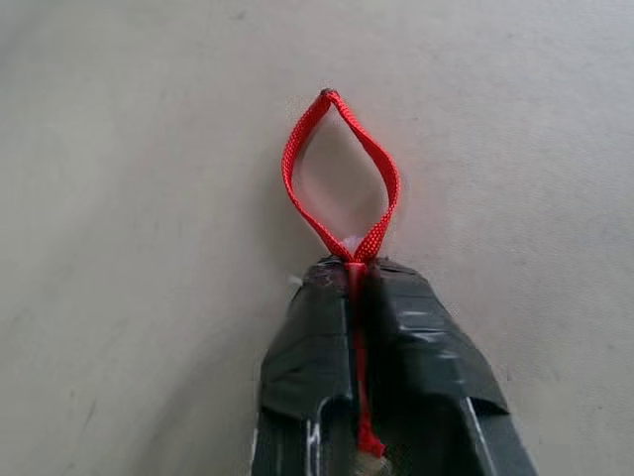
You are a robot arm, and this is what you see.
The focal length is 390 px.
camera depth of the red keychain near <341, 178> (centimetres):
11.2
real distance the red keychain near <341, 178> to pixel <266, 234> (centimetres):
2.6
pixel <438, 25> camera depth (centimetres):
12.5
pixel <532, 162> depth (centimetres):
10.6
